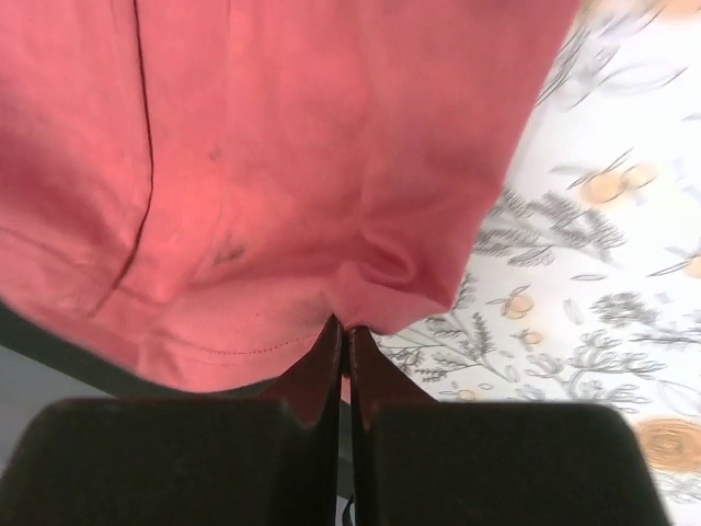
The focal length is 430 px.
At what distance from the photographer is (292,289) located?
0.598ft

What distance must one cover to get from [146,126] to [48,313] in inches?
5.04

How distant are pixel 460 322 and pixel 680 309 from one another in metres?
0.09

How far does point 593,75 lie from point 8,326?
1.498 ft

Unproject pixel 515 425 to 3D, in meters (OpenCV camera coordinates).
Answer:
(0.013, 0.012, 0.033)

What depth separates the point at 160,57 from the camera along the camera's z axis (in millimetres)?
177

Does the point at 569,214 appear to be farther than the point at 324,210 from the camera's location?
No

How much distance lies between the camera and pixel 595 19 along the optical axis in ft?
0.41

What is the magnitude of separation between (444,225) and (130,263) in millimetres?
166

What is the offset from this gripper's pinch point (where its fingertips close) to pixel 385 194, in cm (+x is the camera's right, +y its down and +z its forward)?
(1.5, -4.8, 2.1)

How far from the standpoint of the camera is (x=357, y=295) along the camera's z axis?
0.516ft

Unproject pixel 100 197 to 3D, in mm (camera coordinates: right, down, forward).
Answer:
(-128, -36, 218)

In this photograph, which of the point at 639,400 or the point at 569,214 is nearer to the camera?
the point at 569,214

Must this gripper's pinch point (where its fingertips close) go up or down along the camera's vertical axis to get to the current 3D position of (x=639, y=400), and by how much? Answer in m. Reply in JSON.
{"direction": "down", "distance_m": 0.042}

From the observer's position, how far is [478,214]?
0.530 feet

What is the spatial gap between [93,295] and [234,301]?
0.305 ft

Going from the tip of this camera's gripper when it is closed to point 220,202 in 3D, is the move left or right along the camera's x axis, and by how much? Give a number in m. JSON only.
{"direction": "left", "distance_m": 0.059}

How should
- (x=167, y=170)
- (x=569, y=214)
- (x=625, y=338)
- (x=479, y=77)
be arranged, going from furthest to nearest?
1. (x=167, y=170)
2. (x=625, y=338)
3. (x=569, y=214)
4. (x=479, y=77)

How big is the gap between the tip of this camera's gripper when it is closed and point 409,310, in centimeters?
2.8

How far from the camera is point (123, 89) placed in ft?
0.62

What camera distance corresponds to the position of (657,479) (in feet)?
0.72

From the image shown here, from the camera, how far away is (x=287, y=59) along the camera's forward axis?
0.517ft

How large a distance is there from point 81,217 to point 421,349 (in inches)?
7.43

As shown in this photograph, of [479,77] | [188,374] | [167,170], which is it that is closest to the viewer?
[479,77]

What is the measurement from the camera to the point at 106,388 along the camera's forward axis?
373mm

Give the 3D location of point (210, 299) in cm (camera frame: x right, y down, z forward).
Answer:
(-6.8, 1.5, 20.8)

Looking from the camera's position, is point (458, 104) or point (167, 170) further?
point (167, 170)
